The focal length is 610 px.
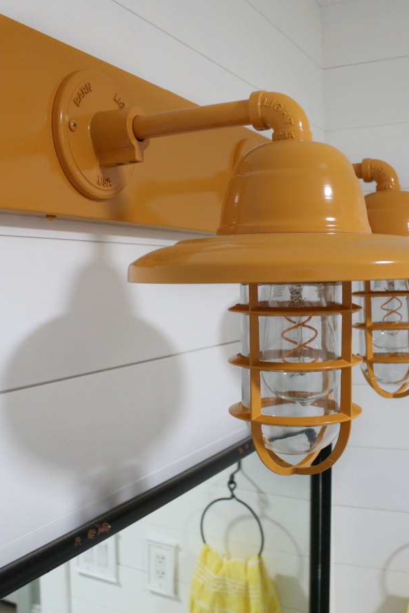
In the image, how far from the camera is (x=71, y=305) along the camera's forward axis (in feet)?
2.02

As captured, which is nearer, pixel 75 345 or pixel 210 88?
pixel 75 345

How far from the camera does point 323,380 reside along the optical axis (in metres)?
0.48

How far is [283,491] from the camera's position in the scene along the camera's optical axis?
1.11m

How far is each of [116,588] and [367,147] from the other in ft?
3.30

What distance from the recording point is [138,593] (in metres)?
0.72

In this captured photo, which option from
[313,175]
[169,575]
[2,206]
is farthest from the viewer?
[169,575]

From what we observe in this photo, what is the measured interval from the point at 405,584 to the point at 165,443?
2.76 ft

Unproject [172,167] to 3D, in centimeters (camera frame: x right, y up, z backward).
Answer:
(-4, 16, -71)

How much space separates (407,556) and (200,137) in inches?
40.3

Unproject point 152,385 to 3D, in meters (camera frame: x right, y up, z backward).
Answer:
(-0.06, -0.10, -0.74)

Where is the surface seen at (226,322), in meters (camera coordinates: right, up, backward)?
(0.03, -0.02, -0.93)

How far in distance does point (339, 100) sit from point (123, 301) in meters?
0.86

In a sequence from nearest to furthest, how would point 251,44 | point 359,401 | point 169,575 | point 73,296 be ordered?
point 73,296, point 169,575, point 251,44, point 359,401

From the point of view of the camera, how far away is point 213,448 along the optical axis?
34.8 inches

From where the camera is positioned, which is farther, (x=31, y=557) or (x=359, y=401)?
(x=359, y=401)

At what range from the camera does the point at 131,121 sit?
0.56 metres

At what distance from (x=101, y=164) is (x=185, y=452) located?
16.1 inches

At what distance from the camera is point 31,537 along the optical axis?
57cm

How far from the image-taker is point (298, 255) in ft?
1.08

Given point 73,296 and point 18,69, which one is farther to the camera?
point 73,296

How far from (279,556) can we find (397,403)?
1.39 feet

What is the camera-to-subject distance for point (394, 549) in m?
1.31
